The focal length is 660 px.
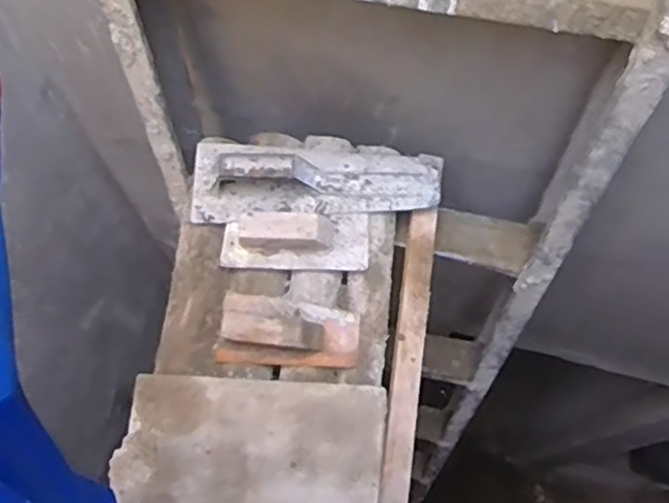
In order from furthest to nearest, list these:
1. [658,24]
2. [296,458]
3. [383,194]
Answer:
[383,194] > [296,458] > [658,24]

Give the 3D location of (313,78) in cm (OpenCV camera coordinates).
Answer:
(-2.7, -21.9, 84.4)

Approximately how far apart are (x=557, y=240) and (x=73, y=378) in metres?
0.964

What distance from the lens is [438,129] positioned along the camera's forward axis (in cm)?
86.6

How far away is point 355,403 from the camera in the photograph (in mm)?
739

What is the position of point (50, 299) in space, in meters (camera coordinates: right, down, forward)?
(-0.488, 0.082, 1.143)

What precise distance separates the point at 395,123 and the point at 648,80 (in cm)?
37.9

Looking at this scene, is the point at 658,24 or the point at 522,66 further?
the point at 522,66

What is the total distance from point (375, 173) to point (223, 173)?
0.602ft

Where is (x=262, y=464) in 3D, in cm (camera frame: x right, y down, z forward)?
(-7.9, 23.3, 72.9)

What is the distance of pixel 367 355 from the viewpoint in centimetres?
77.2

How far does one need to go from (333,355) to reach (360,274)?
103 mm

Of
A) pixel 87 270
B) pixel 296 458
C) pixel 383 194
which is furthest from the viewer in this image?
pixel 87 270

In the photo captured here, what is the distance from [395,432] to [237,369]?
0.650ft

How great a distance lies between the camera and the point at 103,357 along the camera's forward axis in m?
1.404

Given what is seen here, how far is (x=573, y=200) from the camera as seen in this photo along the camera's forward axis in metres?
0.699

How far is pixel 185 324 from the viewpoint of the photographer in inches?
30.99

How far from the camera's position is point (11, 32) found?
0.866 metres

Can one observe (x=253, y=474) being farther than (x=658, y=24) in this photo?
Yes

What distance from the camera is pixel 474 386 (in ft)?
3.906

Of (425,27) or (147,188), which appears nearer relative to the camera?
(425,27)

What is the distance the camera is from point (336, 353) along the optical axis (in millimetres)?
770

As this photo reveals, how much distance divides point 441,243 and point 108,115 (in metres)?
0.639
